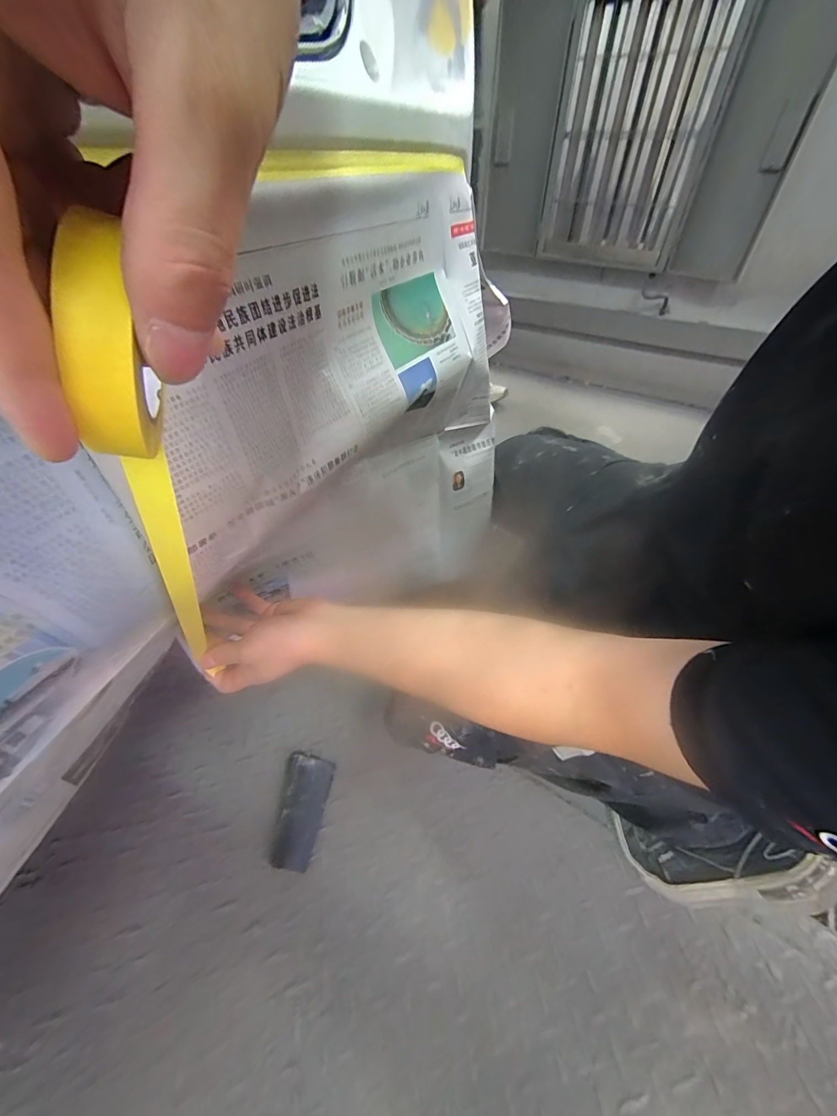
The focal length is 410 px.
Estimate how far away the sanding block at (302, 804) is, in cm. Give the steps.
Edges: (314, 754), (286, 870)
Actual span ≈ 16.9 cm
Apparent span = √((314 - 286)² + (870 - 754)²) = 119 px
Distance = focal length × actual span / apparent span = 410 × 16.9 / 119 = 58.2 cm
